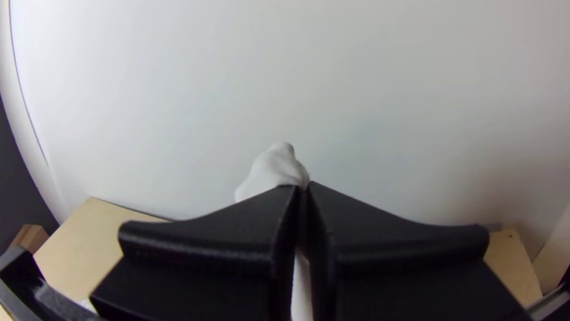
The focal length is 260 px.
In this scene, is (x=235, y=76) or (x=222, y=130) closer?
(x=235, y=76)

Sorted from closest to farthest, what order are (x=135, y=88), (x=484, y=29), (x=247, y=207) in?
(x=247, y=207), (x=484, y=29), (x=135, y=88)

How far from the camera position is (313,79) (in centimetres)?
36.7

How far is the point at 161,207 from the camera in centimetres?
62.8

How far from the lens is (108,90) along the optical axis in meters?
0.474

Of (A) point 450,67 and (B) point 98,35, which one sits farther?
(B) point 98,35

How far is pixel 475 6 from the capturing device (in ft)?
0.807

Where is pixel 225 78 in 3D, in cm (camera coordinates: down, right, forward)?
(-13.0, -9.7, 39.8)

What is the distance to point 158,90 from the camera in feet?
1.446

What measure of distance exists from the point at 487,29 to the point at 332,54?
0.247m

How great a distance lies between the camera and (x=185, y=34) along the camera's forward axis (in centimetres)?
37.1

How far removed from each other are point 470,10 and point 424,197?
13.28 inches

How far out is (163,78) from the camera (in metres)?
0.424

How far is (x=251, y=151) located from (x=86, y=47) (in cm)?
46.7

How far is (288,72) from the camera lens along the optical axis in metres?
0.369

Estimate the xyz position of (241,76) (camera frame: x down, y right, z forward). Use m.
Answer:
(-0.130, -0.069, 0.390)

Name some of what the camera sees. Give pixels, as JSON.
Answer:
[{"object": "cloth", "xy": [271, 170]}]

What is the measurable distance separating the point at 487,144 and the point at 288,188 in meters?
0.433
